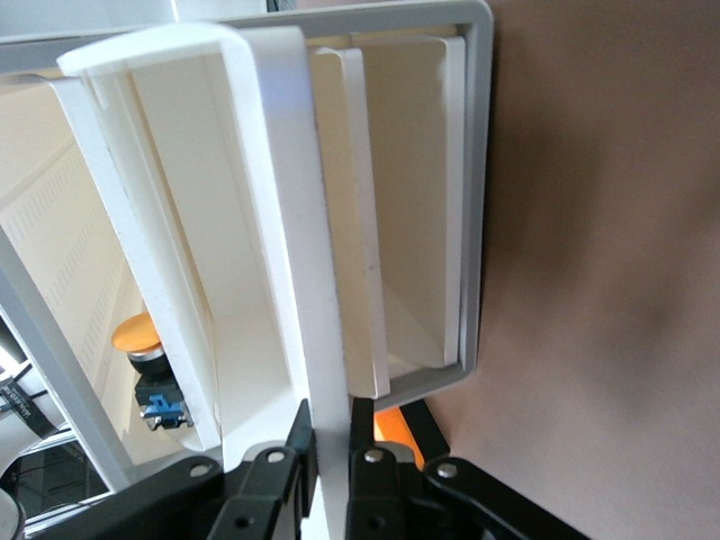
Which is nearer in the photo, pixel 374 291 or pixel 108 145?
pixel 108 145

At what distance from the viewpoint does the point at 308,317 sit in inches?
4.77

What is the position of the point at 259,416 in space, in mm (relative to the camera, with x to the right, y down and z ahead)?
(-80, 108, 332)

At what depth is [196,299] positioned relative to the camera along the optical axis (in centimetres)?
37.5

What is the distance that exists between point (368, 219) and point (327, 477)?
6.58 inches

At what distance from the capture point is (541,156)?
242 mm

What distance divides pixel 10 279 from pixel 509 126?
28.5cm

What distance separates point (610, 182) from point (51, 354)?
0.993ft

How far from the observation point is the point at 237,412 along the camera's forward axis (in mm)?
333

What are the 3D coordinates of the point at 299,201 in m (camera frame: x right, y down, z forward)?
(-0.016, -0.018, 0.109)

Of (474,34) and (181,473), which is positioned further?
(474,34)

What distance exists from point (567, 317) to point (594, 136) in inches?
4.04

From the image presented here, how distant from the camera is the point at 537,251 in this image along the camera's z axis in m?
0.264

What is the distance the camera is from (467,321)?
344 millimetres

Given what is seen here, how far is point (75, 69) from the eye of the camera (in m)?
0.179

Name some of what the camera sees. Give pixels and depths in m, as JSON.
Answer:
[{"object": "white wall", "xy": [280, 226], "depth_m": 0.111}]

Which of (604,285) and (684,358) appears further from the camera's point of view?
(604,285)

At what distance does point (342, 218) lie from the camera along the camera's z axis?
28.6cm
